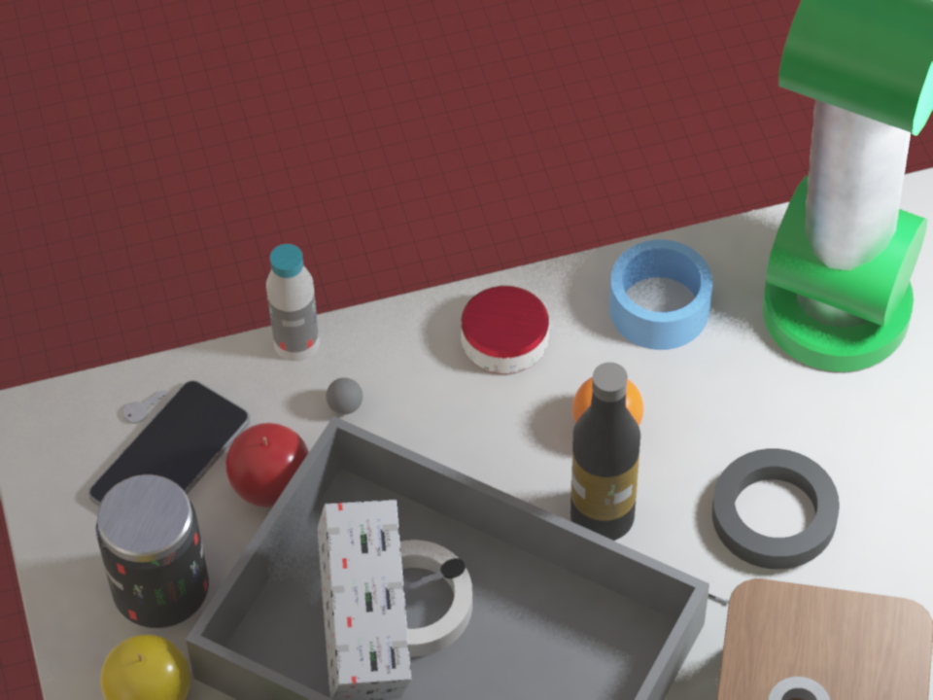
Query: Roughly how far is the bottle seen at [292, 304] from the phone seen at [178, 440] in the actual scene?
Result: Approximately 17cm
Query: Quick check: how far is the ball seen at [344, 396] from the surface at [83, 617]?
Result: Approximately 32cm
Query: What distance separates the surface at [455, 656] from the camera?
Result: Approximately 233cm
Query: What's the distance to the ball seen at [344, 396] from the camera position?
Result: Approximately 246cm
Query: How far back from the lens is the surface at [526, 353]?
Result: Approximately 248cm
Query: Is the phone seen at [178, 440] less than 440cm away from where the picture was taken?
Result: Yes
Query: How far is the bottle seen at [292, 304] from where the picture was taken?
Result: Approximately 244cm
